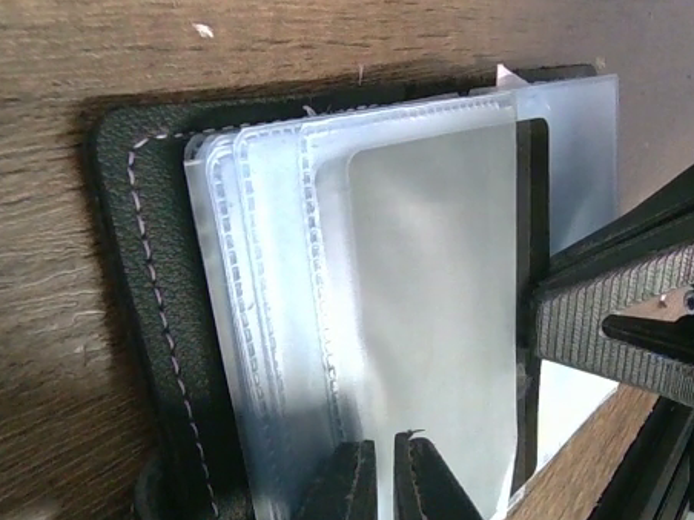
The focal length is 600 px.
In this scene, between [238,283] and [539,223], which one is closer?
[238,283]

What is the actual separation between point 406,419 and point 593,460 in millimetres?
138

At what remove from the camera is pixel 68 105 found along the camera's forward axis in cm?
6.8

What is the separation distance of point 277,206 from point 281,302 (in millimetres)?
13

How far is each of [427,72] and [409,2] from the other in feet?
0.045

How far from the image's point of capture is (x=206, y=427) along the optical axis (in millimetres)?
79

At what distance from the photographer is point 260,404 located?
82 millimetres

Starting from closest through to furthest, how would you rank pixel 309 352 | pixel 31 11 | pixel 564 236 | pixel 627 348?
pixel 31 11 < pixel 309 352 < pixel 627 348 < pixel 564 236

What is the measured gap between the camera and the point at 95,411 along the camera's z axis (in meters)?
0.073

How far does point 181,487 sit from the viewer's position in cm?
7.7

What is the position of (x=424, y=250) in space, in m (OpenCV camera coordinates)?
(0.014, -0.002, 0.104)

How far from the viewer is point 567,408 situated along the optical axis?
0.158m

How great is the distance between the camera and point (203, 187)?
7.3 cm

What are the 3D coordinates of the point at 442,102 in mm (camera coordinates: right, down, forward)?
(17, -28, 106)

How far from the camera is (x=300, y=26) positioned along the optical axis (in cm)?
9.2

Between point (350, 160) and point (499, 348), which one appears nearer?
point (350, 160)

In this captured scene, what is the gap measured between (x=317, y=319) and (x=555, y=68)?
0.115 m

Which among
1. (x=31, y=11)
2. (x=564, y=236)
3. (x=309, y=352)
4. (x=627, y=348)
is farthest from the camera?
(x=564, y=236)

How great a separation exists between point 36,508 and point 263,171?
0.154ft

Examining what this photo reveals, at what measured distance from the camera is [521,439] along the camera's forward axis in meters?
0.138

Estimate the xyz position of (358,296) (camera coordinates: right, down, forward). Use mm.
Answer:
(2, 6, 94)

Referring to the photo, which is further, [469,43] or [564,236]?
[564,236]

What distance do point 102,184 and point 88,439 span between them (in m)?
0.030
